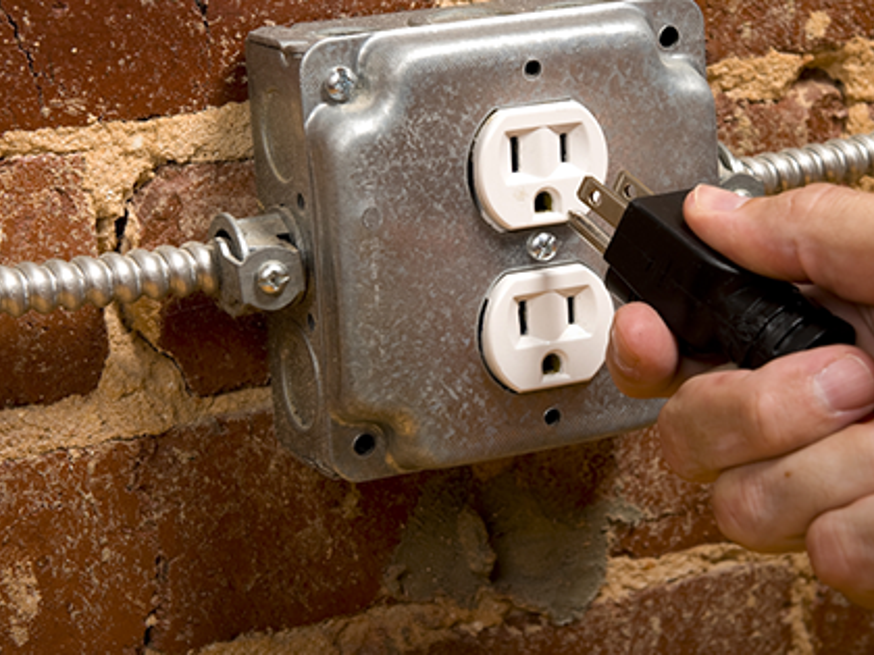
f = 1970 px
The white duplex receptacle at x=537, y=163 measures 35 mm across.
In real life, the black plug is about 73 mm long.
